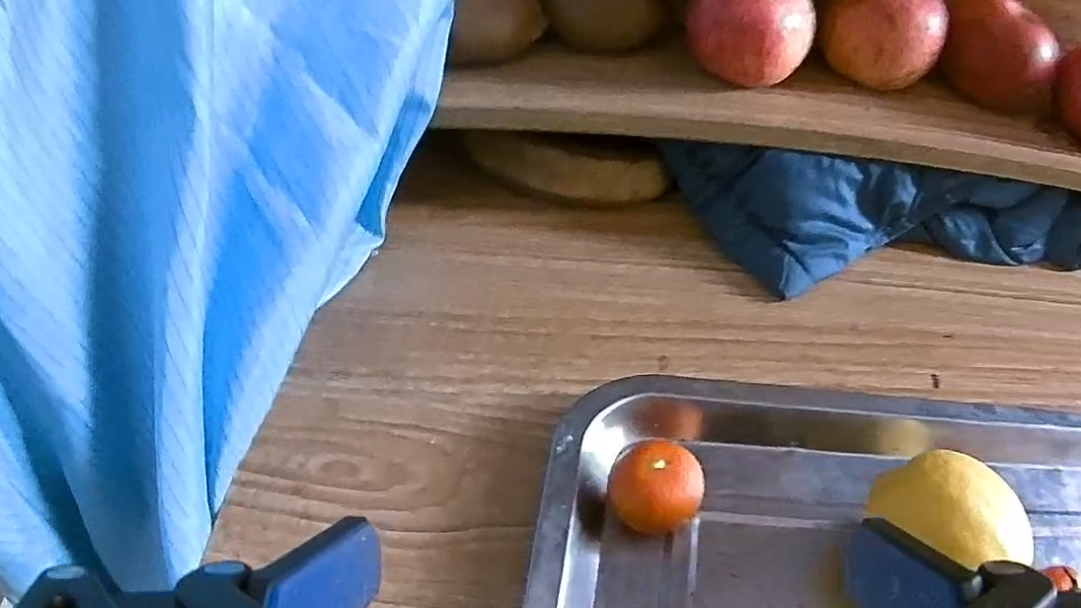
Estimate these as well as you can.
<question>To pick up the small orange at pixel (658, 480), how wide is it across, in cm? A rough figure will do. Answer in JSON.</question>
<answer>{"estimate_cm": 3}</answer>
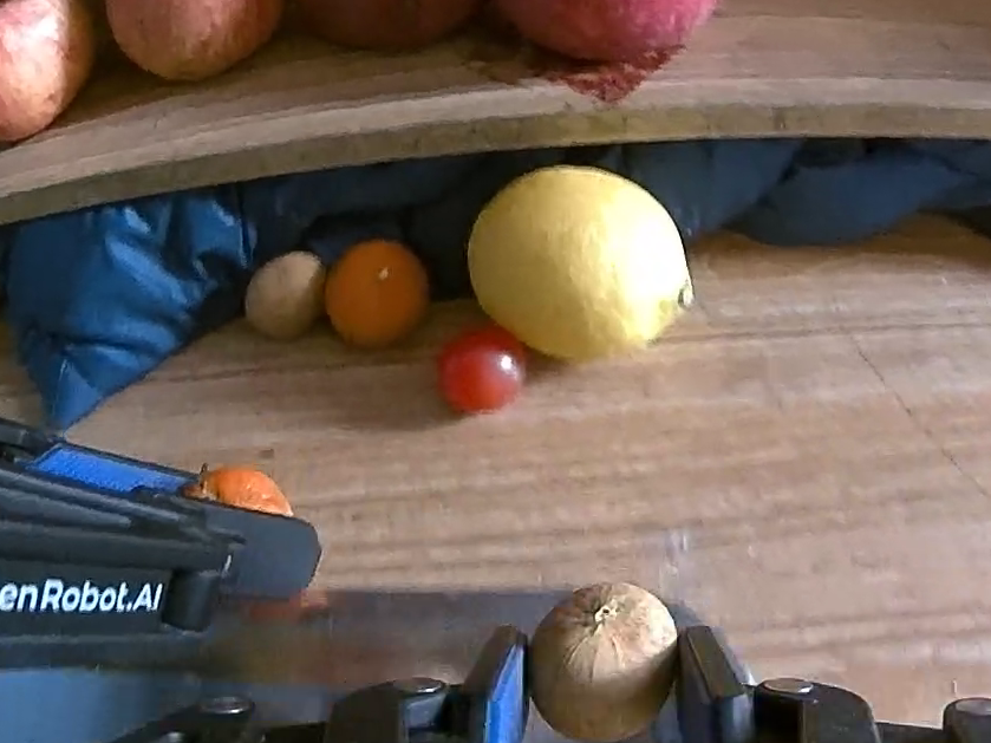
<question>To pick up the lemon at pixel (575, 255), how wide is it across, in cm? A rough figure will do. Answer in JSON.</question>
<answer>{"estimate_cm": 6}</answer>
